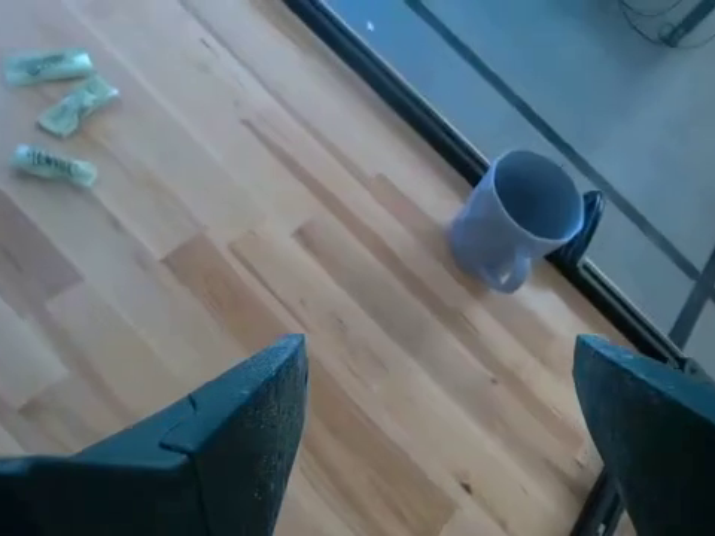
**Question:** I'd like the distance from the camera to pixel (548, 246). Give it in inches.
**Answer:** 14.3 in

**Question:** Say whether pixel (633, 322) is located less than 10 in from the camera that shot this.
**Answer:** no

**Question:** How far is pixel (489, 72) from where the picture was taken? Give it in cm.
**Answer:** 197.3 cm

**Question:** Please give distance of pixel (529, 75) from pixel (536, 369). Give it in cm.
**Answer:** 196.0 cm

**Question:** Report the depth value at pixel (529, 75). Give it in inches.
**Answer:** 80.6 in

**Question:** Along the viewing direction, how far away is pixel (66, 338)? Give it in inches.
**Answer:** 13.2 in

